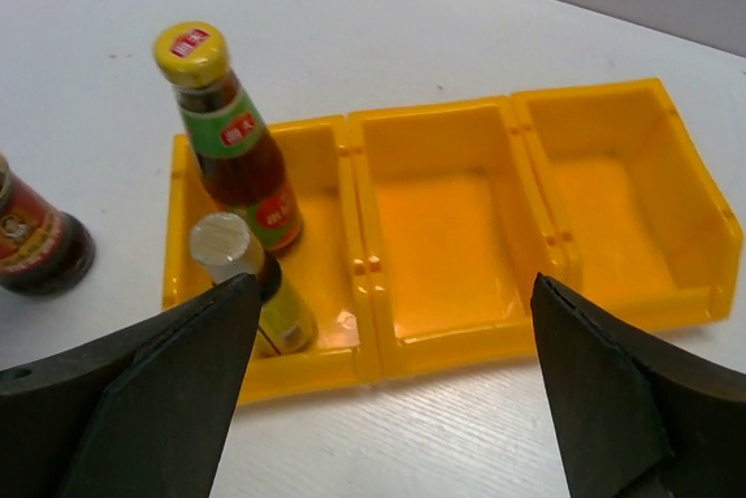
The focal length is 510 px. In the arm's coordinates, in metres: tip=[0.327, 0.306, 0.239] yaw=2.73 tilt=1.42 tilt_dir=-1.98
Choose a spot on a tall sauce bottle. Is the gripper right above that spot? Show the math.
Tall sauce bottle: pixel (239, 151)
Going straight down, the gripper lands at: (404, 424)
Error right in the image ≈ -0.092 m
Error up in the image ≈ 0.118 m
Image right, in the arm's axes = (cos(yaw), sin(yaw)) = (cos(2.73), sin(2.73)) = (-0.916, 0.400)
Image up, in the arm's axes = (-sin(yaw), cos(yaw)) = (-0.400, -0.916)
Move = error right · image right + error up · image up = -0.092 · (-0.916, 0.400) + 0.118 · (-0.400, -0.916) = (0.037, -0.145) m
Goal = tip + move = (0.327, 0.306) + (0.037, -0.145) = (0.364, 0.161) m
Distance to move = √(0.037² + (-0.145)²) = 0.150 m
Lined up (within 0.02 m)? 0.150 ≥ 0.02, so no
